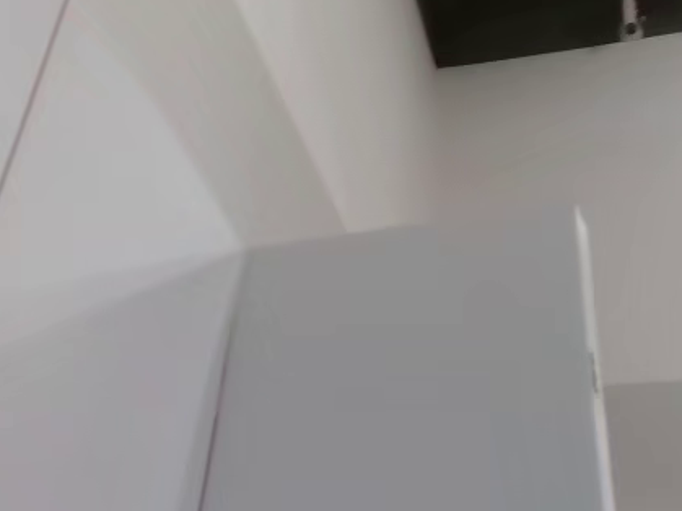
closest between pixel [453, 209] and the white wall panel @ [402, 430] = white wall panel @ [402, 430]
camera range to pixel [285, 114] (meters) = 1.43
pixel [428, 270] camera range (meters) = 1.09
camera-to-pixel [612, 46] distance (meters) = 2.67
pixel [570, 67] depth (meters) = 2.69
closer to viewer pixel [306, 33] vs pixel [518, 28] = pixel [306, 33]
pixel [285, 114] / the white wall panel @ [402, 430] distance (meters) = 0.61
